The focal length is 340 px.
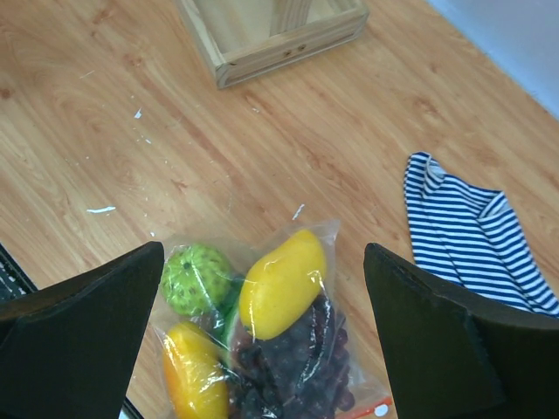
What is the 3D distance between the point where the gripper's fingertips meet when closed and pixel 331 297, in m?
0.20

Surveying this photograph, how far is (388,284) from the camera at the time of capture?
0.392 ft

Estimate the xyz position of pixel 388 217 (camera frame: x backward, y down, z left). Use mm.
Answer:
(-462, 14, -151)

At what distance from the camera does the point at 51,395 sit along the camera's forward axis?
0.256ft

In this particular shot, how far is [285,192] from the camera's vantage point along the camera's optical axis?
455 mm

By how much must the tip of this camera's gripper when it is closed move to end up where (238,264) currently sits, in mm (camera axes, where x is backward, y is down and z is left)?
(-277, 52, 41)

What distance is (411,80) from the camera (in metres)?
0.52

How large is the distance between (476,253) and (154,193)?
422 mm

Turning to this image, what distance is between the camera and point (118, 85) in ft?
1.53

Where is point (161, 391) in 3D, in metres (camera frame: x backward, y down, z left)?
(-0.383, 0.210, 0.132)

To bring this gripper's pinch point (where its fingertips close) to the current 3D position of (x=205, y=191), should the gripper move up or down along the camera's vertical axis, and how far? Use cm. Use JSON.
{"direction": "up", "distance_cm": 4.0}

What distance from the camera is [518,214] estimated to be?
1.588 ft

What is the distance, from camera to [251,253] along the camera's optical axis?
430mm

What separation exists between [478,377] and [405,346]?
0.125 ft

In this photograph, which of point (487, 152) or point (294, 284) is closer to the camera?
point (294, 284)

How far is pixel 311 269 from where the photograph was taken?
1.085 ft

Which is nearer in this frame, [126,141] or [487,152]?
[126,141]

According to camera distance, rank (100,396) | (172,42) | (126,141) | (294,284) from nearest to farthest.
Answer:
(100,396) → (294,284) → (126,141) → (172,42)

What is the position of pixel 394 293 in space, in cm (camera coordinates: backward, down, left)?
(-11.3, 2.9, -3.9)

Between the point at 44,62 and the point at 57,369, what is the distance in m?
0.53

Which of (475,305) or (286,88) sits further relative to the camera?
(286,88)

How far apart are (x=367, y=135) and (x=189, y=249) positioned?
29.5cm

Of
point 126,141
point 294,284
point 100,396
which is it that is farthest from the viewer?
point 126,141

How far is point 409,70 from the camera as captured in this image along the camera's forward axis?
1.716ft

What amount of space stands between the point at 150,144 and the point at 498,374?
0.46 m

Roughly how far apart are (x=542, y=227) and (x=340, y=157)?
1.017 feet

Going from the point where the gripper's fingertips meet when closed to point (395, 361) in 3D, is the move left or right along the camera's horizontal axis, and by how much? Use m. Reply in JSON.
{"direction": "right", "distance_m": 0.046}
